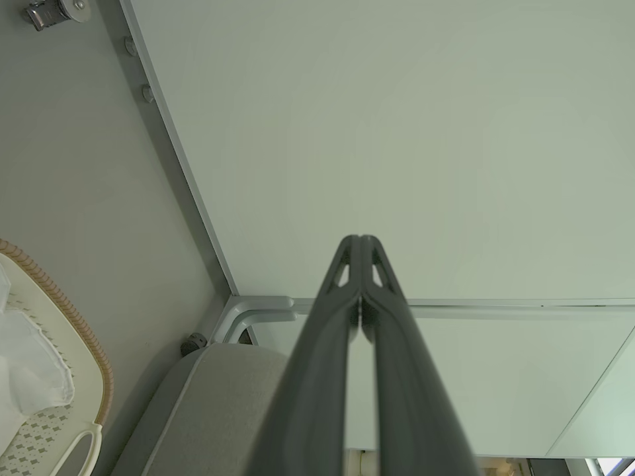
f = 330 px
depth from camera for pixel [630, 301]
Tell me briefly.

Pixel [630, 301] sits about 29.5 in away.

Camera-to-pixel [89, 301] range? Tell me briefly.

It's roughly 23.1 in from the lens.

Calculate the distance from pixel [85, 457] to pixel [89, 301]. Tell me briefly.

Somewhere around 10.4 in.

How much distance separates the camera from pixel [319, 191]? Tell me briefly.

I'd say 27.8 in.

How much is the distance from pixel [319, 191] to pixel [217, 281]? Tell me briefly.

Roughly 18.5 in.

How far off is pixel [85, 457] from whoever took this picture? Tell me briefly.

Looks like 15.9 in.

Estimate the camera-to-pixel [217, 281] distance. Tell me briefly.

Roughly 39.0 in.

